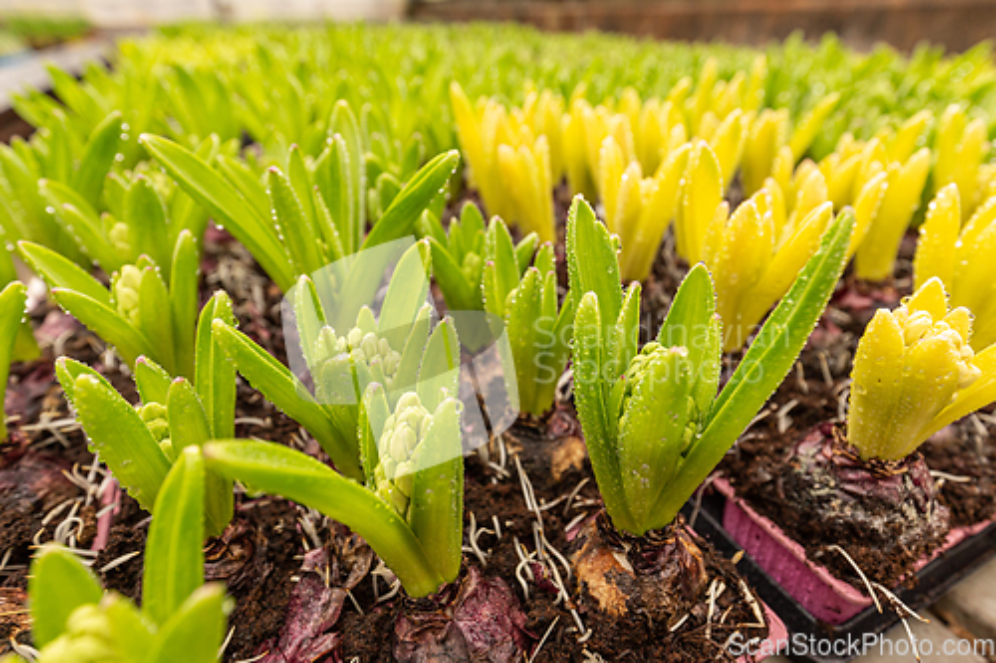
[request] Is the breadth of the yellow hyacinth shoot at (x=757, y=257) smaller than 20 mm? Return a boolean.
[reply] False
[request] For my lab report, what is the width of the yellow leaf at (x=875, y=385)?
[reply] 19 mm
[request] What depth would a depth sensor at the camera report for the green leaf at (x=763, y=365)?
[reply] 220 mm
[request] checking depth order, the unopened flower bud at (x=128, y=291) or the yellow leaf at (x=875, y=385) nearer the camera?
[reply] The yellow leaf
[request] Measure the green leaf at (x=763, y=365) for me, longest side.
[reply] 119 mm
